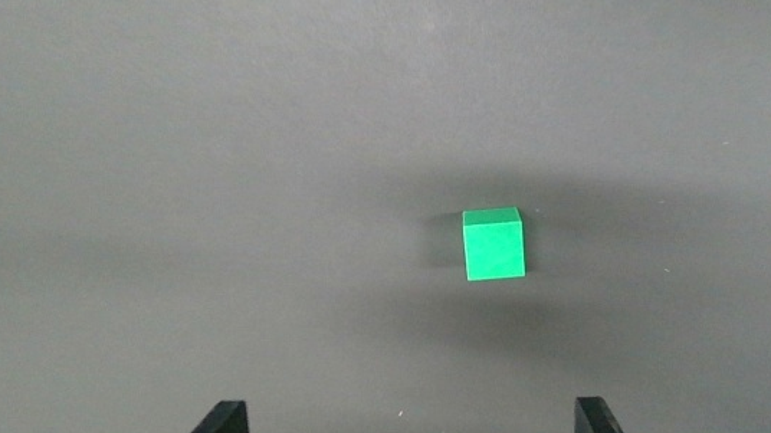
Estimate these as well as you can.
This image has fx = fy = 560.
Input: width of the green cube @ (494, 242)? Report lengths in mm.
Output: roughly 36 mm
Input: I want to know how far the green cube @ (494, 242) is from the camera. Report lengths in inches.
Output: roughly 13.2 in
